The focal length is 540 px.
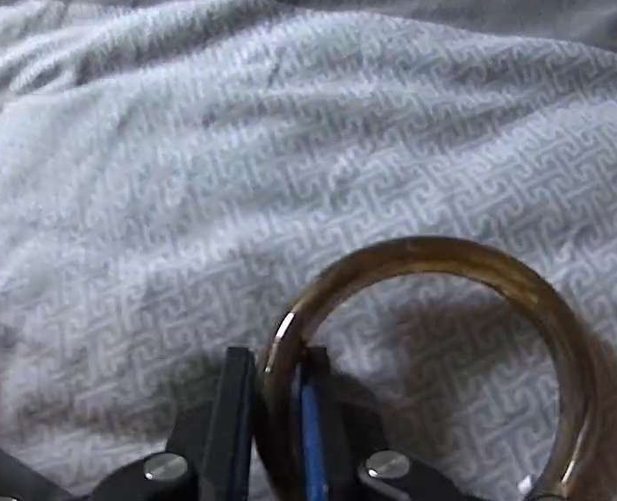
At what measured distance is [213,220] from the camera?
14.8 cm

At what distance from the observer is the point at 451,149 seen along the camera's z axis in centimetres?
14.8

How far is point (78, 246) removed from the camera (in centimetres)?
15.1

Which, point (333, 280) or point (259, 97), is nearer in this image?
point (333, 280)

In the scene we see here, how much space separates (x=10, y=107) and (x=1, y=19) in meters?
0.092

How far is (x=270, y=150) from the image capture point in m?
0.156

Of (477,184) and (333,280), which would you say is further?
(477,184)

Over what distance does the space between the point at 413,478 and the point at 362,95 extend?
11.9cm

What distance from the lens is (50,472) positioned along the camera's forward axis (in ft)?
0.385

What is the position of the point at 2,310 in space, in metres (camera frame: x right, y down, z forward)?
(-0.093, 0.019, 0.145)

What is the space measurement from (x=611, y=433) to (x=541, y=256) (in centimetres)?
4.8

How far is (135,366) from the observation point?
129 millimetres

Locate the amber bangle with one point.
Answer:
(548, 298)

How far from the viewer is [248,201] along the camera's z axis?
149 millimetres

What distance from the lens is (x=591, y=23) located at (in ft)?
0.540

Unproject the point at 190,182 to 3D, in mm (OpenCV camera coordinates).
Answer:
(-34, -20, 155)

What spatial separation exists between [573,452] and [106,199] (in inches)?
5.72

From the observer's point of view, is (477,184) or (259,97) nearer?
(477,184)
